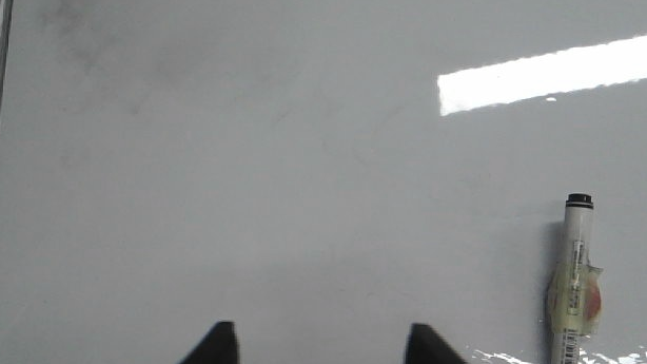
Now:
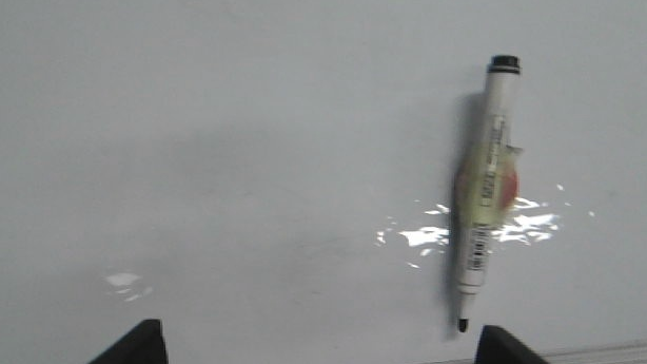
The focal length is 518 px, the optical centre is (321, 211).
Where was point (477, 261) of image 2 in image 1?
[569, 362]
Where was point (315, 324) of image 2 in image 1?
out of view
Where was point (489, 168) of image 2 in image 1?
[574, 283]
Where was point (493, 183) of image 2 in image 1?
[578, 295]
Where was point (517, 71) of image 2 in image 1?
[591, 206]
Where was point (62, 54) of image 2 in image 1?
[244, 190]
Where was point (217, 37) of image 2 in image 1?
[354, 179]
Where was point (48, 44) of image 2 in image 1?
[235, 184]
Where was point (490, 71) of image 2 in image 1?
[568, 205]
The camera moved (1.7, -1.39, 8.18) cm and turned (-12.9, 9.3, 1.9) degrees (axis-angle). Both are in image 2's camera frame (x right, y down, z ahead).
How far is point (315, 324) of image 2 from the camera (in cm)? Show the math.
In image 1: out of view, so can't triangulate
Depth by eye ≈ 28.0 cm
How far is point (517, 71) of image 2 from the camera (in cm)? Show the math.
In image 1: (591, 206)
Lens distortion: small
With the camera's turn undone = (591, 206) rotated by (12.9, -9.3, -1.9) degrees = (495, 84)
Parallax in x = 495 - 517 = -22 px
Pixels from centre = 495 - 321 = 174 px
Depth = (focal length · move right - pixels from centre · move ahead) / parallax = (518 · 1.7 - 174 · 8.18) / (-22) = (880.6 - 1423.32) / (-22) = -542.72 / (-22) = 24.7 cm
